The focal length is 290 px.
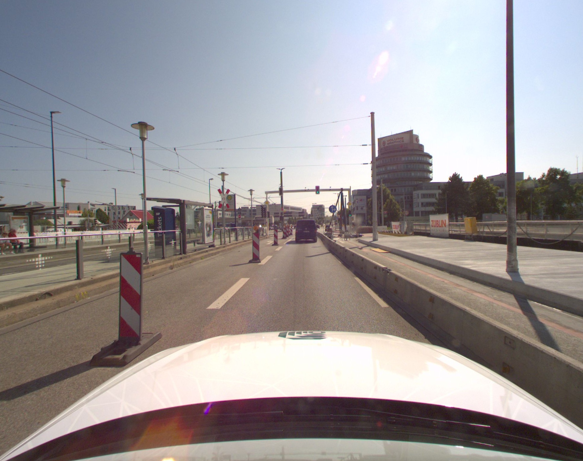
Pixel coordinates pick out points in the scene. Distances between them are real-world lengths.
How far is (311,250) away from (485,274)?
10.2 m

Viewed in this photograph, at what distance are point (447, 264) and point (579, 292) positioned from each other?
4286 mm

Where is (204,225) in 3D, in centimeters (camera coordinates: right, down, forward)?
(-443, -27, 1489)

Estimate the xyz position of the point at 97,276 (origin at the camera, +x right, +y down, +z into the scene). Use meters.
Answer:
(-4.68, 1.10, 7.12)

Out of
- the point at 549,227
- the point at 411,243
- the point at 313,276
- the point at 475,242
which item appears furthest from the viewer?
the point at 411,243

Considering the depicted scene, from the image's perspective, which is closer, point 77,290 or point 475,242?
point 77,290

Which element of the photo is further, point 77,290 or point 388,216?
point 388,216

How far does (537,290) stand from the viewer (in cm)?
575

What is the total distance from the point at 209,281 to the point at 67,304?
2988 millimetres

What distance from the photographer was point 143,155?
937 centimetres

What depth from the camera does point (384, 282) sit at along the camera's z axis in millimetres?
6436

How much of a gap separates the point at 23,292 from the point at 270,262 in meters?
7.16

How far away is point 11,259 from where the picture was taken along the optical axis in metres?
13.5

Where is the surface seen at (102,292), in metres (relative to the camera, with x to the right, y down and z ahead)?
(-4.31, 1.38, 6.74)

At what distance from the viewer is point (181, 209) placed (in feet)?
40.9

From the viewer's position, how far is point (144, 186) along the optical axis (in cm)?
939

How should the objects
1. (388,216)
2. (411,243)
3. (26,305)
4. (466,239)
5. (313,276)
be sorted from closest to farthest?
(26,305)
(313,276)
(411,243)
(466,239)
(388,216)

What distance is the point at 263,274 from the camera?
28.6 ft

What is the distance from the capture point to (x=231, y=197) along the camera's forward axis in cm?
2260

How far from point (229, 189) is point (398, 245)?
10.9 metres

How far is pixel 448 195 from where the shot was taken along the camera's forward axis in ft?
254

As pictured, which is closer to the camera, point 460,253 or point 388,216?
point 460,253

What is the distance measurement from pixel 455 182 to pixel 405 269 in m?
78.4
